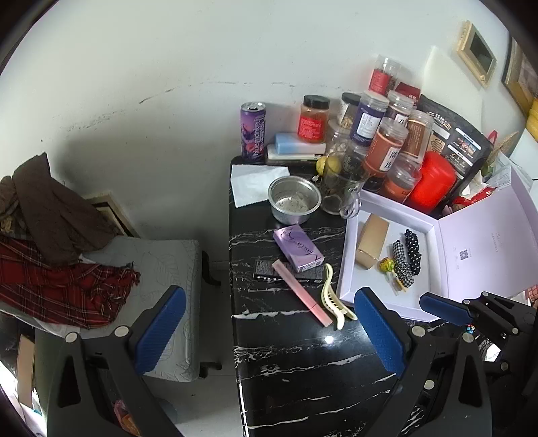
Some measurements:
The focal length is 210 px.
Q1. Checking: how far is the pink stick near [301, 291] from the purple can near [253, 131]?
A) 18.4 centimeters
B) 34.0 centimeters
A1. B

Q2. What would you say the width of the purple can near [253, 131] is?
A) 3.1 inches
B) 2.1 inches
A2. B

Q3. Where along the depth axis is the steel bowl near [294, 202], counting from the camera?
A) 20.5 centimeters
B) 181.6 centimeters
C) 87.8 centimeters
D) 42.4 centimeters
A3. D

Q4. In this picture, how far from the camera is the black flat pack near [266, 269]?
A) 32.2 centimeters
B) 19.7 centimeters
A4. A

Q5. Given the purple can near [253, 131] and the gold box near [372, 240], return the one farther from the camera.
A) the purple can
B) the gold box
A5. A

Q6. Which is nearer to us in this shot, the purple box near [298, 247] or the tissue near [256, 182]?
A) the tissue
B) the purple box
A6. B

